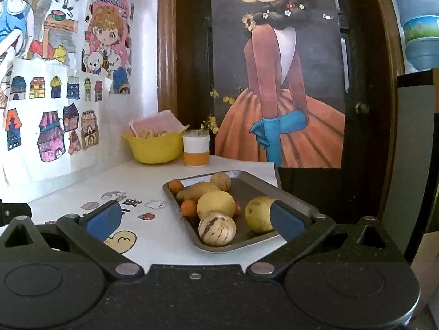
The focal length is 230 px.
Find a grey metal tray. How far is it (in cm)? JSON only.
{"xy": [249, 187], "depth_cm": 48.7}
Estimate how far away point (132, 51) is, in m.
0.77
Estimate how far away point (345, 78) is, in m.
0.83
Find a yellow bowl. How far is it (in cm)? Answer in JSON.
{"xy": [156, 148], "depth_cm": 68.5}
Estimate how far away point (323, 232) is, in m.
0.07
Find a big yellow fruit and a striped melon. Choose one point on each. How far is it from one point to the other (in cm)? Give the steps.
Big yellow fruit: at (215, 204), depth ≈ 32.4 cm
Striped melon: at (216, 227), depth ≈ 26.8 cm
Offset in the image plane ≈ 1.6 cm
Depth offset = 32.4 − 26.8 = 5.6 cm
Distance = √(offset in the image plane² + depth offset²) = √(1.6² + 5.6²) = 5.8 cm
